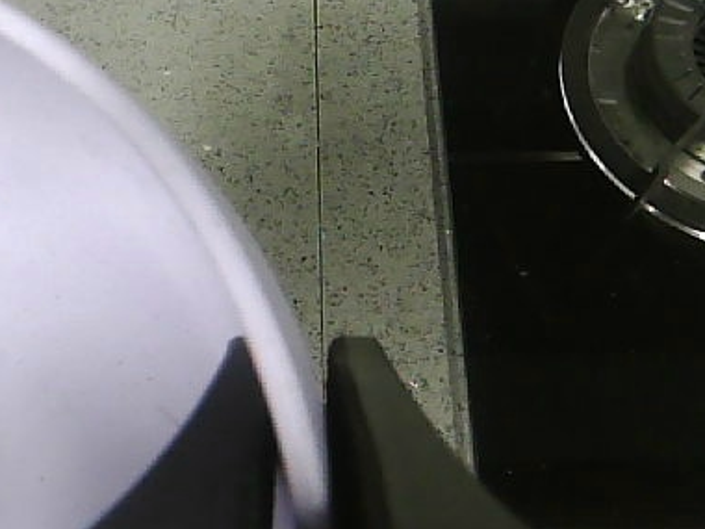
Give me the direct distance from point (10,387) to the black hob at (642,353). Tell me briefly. Roughly 0.308 m.
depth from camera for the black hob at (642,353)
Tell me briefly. About 0.398 m from the camera.
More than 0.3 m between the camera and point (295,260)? Yes
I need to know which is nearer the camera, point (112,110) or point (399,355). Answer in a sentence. Point (112,110) is in front.
